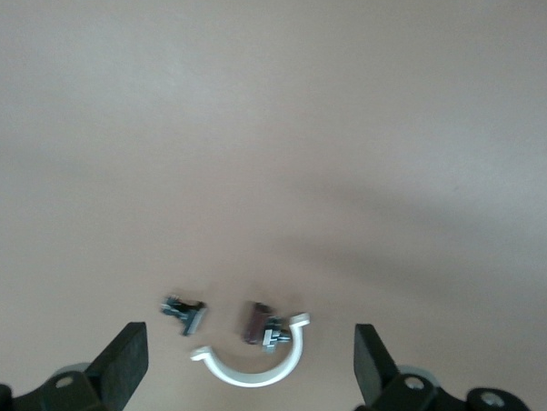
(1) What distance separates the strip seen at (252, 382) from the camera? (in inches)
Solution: 22.8 in
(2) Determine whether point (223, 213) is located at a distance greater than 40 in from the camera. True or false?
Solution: False
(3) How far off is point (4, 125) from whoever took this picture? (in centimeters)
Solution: 51.6 cm
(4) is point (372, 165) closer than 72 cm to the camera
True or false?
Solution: True
